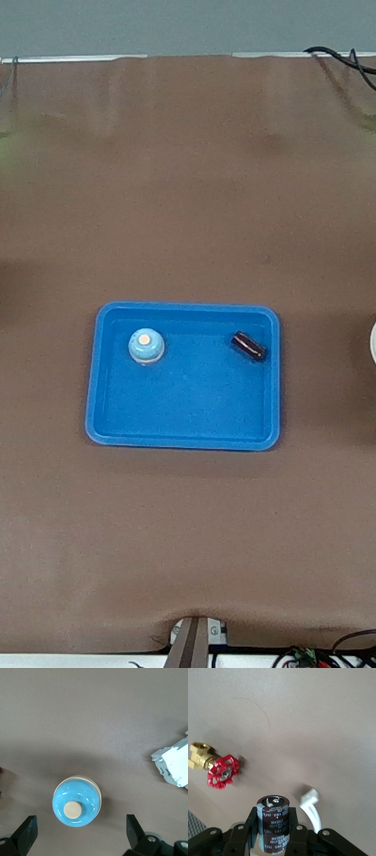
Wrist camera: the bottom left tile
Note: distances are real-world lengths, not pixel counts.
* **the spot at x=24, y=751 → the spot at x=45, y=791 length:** 6.2 centimeters.
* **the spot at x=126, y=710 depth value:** 19.8 centimeters.
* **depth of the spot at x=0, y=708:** 20.3 centimeters.
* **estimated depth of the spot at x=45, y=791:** 20.9 centimeters.
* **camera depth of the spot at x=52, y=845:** 21.3 centimeters.
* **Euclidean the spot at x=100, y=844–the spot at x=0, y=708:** 23.3 centimeters.
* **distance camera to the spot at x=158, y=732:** 19.9 centimeters.
